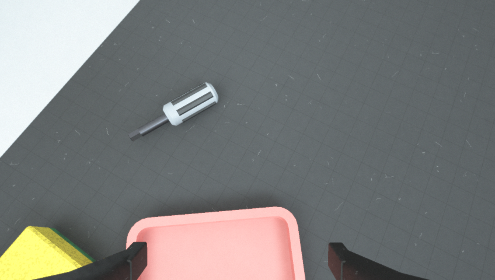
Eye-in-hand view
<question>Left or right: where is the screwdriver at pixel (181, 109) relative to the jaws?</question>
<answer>Left, as far as I can tell.</answer>
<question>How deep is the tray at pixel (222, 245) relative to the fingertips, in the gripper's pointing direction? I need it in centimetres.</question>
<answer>Still 9 cm.</answer>
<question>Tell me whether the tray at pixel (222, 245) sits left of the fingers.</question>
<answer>yes</answer>
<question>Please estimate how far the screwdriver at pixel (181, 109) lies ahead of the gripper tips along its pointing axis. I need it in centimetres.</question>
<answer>12 cm more.</answer>
